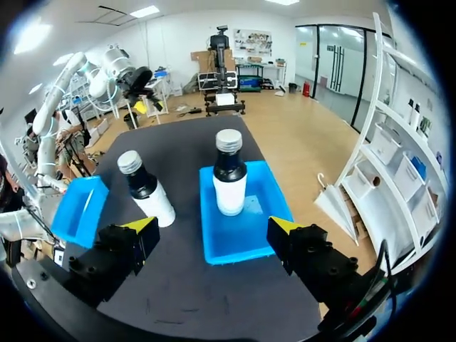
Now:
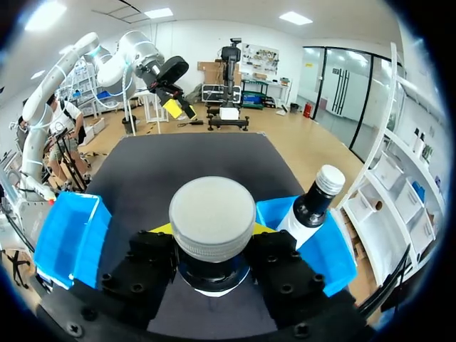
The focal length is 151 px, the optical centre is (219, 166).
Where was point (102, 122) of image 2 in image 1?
[106, 122]
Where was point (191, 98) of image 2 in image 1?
[189, 88]
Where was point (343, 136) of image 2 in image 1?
[344, 113]
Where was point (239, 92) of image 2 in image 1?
[235, 78]
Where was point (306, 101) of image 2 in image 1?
[304, 80]
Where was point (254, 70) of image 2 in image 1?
[248, 54]
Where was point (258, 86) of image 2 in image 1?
[254, 69]
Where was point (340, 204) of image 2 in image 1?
[338, 181]
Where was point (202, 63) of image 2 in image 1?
[195, 53]
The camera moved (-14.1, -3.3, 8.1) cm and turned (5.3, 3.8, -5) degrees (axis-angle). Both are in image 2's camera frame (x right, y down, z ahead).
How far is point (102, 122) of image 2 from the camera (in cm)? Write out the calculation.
Same point in image 1: (106, 122)
Lens distortion: too large to triangulate
Estimated depth ~ 237.2 cm
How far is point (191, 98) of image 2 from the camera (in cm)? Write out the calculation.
Same point in image 1: (189, 88)
Lens distortion: too large to triangulate
Estimated depth ~ 362.2 cm
